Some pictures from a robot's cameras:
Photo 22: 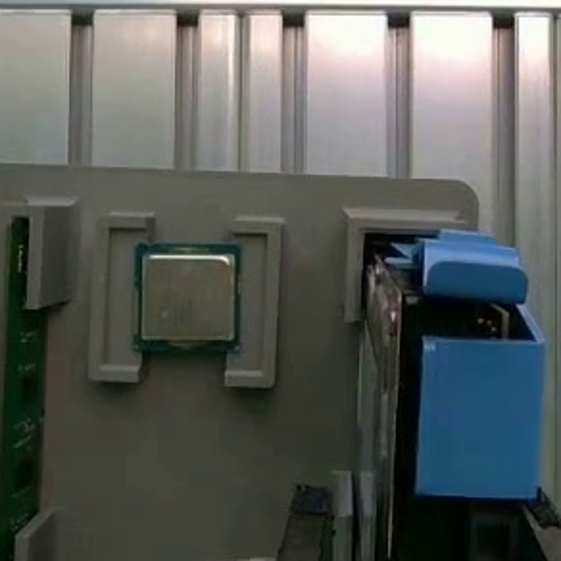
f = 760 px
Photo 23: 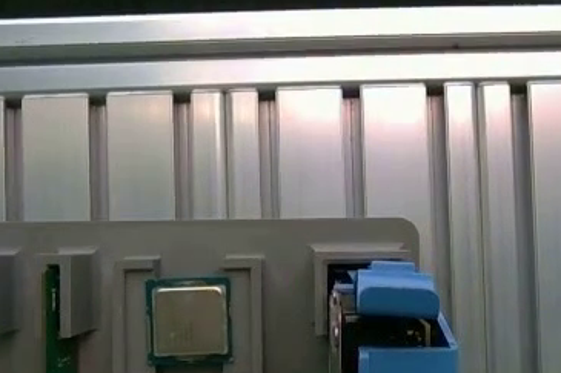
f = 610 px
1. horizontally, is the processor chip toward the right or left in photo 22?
left
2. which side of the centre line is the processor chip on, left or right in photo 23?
left
